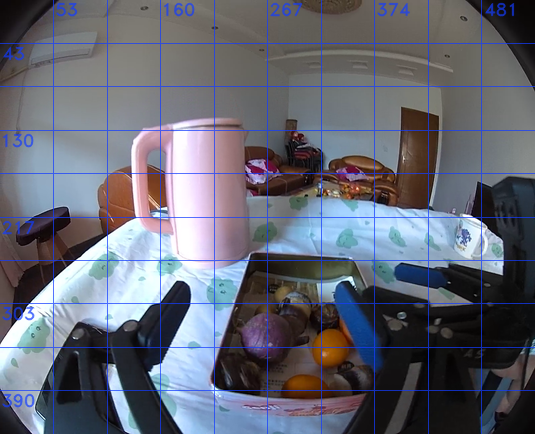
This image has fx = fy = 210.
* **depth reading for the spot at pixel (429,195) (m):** 3.16
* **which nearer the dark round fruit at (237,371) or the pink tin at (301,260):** dark round fruit
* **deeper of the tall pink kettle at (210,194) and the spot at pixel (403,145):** spot at pixel (403,145)
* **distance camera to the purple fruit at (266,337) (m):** 0.15
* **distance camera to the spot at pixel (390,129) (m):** 3.21
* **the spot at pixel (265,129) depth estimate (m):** 3.74
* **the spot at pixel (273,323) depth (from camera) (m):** 0.16
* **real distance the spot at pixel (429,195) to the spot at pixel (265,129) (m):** 3.74
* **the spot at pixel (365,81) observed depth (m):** 3.08
